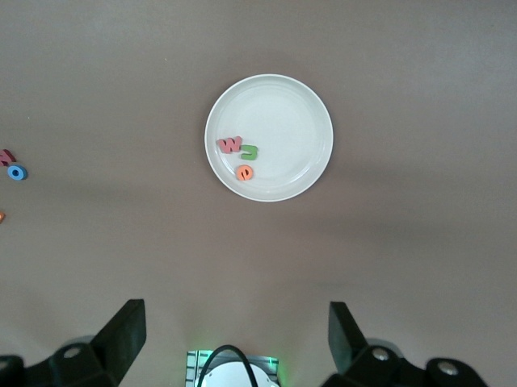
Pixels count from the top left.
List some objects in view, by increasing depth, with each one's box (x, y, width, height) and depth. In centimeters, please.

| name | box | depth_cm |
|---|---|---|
| white plate | [205, 74, 128, 128] | 49.7 |
| orange letter | [236, 165, 18, 16] | 51.5 |
| blue letter O | [7, 164, 20, 17] | 51.7 |

